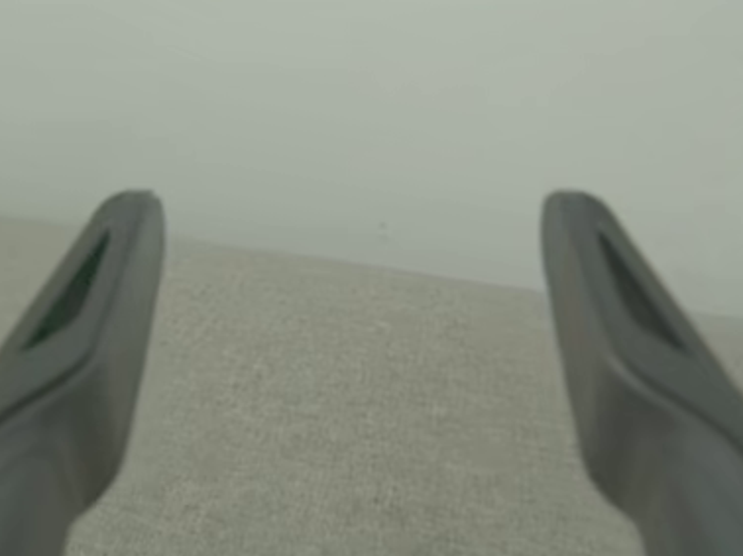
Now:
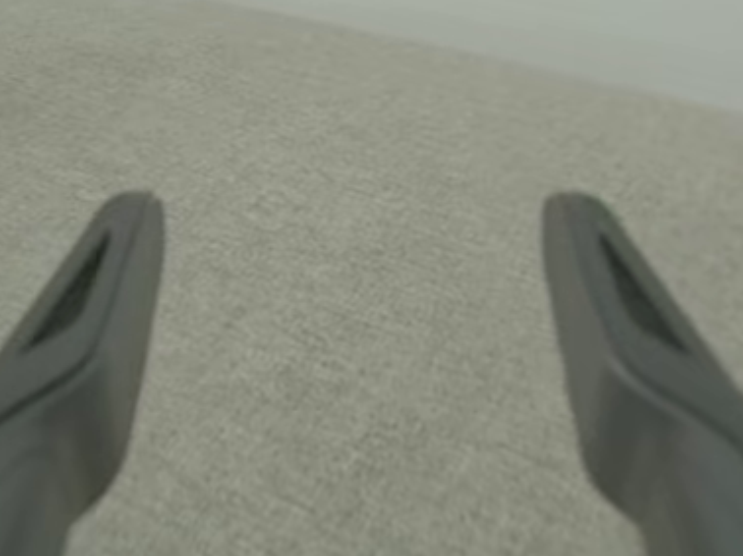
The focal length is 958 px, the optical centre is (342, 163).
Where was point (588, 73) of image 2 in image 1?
[236, 232]
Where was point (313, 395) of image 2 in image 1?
out of view
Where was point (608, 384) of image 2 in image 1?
on the gripper
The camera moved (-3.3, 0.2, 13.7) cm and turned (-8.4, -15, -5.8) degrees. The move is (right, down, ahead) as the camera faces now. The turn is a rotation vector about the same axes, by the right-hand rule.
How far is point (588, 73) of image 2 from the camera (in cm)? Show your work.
Match in image 1: (236, 232)
Lens distortion: small
Corrected for the turn = (236, 232) rotated by (8.4, 15, 5.8) degrees = (489, 92)
Shift in x = 489 − 588 = -99 px
Pixels from centre = 489 − 342 = 147 px
Depth = (focal length × move right − pixels from centre × move ahead) / shift = (958 × (-3.3) − 147 × 13.7) / (-99) = (-3161.4 − 2013.9) / (-99) = -5175.3 / (-99) = 52.3 cm
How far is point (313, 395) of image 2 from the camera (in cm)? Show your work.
Match in image 1: out of view, so can't triangulate
Depth by eye ≈ 20.8 cm
